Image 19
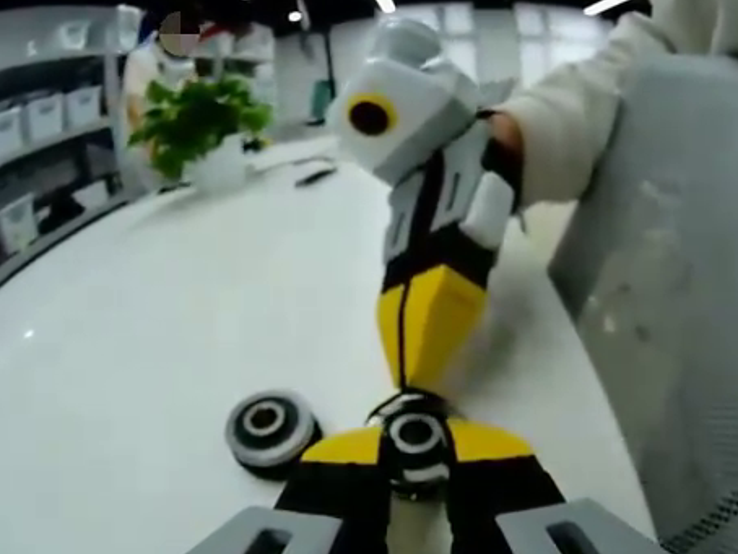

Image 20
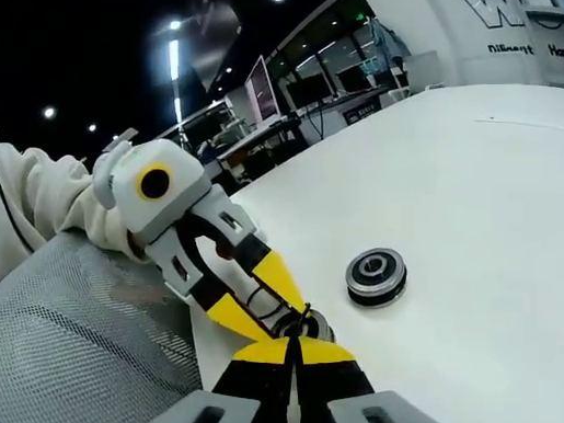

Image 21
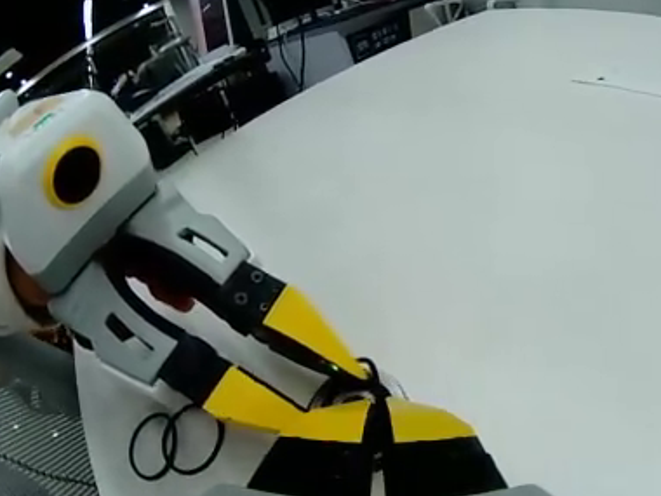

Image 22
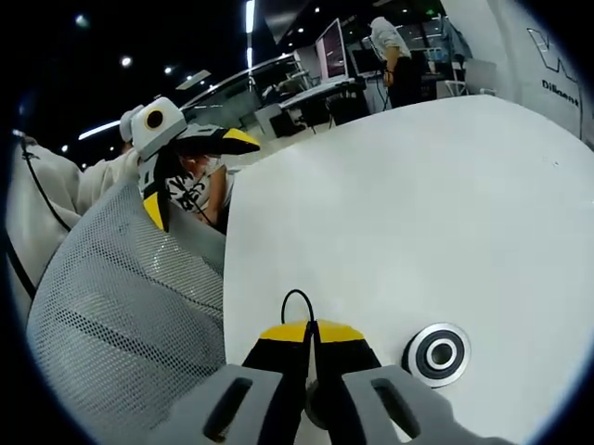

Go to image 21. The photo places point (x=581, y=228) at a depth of 7.0 inches.
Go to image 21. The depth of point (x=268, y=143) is 18.8 inches.
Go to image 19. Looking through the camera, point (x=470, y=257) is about 5.5 inches away.
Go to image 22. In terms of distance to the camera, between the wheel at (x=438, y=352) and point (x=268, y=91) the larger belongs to point (x=268, y=91).
